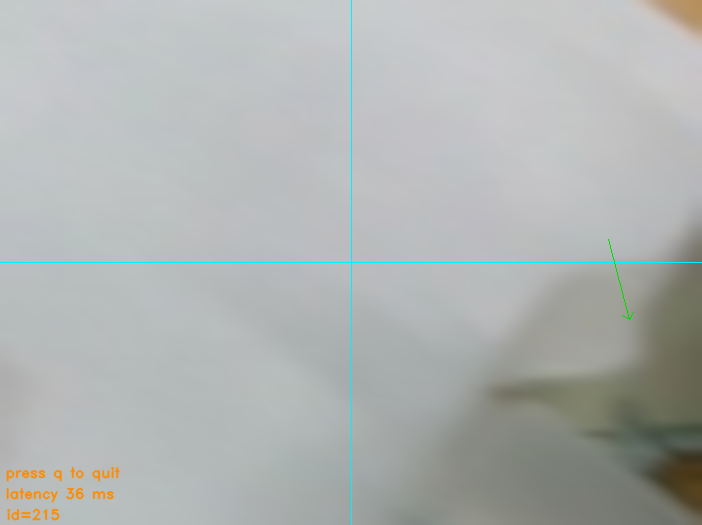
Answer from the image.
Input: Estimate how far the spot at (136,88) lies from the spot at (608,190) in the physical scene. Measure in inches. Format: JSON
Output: {"value_in": 5.8}
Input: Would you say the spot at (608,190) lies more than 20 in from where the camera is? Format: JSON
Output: {"value": false}
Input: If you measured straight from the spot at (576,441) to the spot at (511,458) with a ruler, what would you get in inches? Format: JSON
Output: {"value_in": 1.0}
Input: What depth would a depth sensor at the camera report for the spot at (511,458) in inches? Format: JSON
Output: {"value_in": 11.8}
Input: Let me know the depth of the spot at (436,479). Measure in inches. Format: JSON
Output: {"value_in": 11.7}
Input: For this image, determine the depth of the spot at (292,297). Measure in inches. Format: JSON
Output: {"value_in": 12.3}
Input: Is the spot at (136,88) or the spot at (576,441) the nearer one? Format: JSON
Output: {"value": "spot at (576,441)"}
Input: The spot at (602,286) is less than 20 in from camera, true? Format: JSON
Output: {"value": true}
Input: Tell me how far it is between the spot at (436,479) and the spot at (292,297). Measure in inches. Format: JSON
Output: {"value_in": 2.4}
